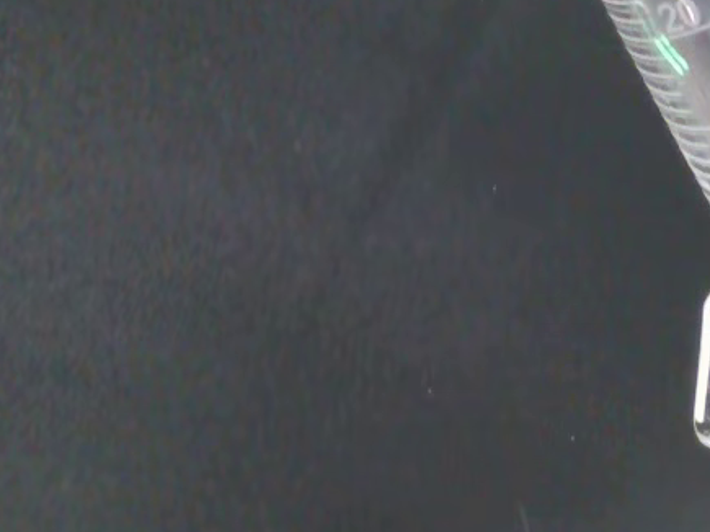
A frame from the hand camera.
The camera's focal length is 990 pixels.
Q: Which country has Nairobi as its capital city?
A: Kenya
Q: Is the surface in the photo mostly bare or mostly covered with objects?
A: The surface is mostly bare.
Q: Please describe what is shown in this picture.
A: The picture shows a dark surface with a few pale specks, part of a clear, ribbed item with markings in the upper right corner, and part of a shiny item with a bright white edge at the right side.
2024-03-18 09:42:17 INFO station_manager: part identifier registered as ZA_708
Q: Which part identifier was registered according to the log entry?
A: The registered part identifier was ZA_708.
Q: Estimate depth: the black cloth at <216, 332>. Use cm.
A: 31.5
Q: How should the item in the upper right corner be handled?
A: It should be grasped gently but securely, as its clear material may be slippery or easily scratched.
